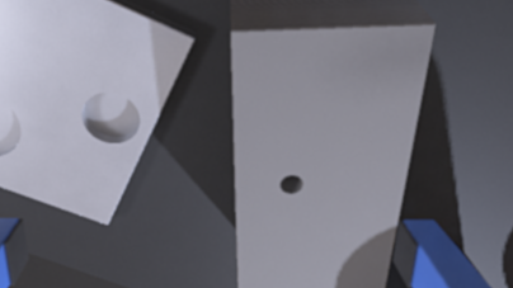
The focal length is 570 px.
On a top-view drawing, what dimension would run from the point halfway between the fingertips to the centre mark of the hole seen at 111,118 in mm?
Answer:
57
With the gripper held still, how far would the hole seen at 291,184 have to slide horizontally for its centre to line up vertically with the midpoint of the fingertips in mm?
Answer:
46
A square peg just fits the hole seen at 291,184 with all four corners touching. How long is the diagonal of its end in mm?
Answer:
10
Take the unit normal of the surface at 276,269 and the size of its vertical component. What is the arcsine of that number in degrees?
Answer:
90
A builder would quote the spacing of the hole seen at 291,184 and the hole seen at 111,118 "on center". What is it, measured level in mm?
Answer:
84
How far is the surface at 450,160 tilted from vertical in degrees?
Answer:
90
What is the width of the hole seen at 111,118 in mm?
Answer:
28
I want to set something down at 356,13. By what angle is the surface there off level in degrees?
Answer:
90
